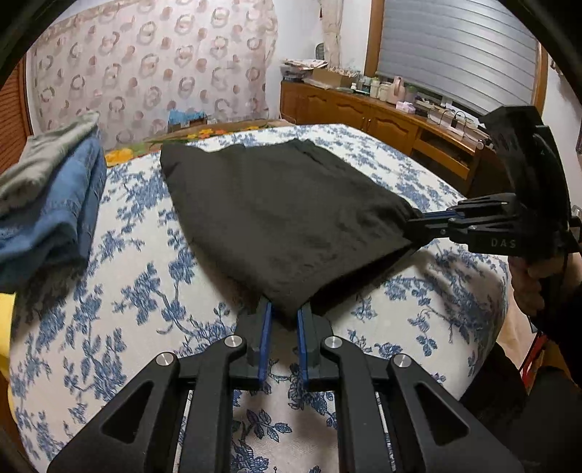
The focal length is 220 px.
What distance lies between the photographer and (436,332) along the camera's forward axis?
0.14 metres

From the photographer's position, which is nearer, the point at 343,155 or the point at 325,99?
the point at 343,155

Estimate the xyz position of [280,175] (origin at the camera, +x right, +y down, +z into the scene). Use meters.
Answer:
(-0.005, -0.073, 0.230)

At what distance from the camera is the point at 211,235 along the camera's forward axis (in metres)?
0.16

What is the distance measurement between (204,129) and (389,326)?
1415 mm

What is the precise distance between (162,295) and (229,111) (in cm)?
208.9

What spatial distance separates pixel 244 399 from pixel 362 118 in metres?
1.65

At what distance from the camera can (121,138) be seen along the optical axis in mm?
1369

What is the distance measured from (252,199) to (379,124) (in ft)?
4.68

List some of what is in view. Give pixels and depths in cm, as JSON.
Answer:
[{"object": "bed", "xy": [146, 291], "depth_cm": 14.4}, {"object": "wooden cabinet", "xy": [364, 113], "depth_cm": 128.6}]

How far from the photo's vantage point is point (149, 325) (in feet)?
0.41

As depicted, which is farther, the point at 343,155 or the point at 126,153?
the point at 126,153

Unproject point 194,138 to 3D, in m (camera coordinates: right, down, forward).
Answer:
(-0.500, -0.584, 1.063)

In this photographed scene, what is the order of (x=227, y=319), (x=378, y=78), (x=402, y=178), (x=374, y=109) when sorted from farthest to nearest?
(x=378, y=78), (x=374, y=109), (x=402, y=178), (x=227, y=319)

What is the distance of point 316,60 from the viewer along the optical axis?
5.140 ft

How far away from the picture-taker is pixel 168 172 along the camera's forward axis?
247 millimetres

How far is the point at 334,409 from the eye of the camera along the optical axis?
10.2 centimetres

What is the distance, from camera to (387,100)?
1305mm
